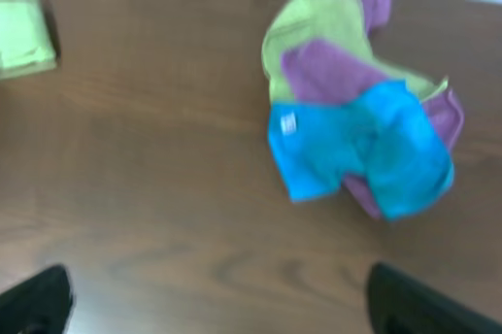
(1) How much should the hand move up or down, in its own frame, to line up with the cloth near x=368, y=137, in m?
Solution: down 0.072
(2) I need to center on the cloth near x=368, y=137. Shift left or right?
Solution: right
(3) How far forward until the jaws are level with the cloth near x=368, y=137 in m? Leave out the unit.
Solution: 0.373
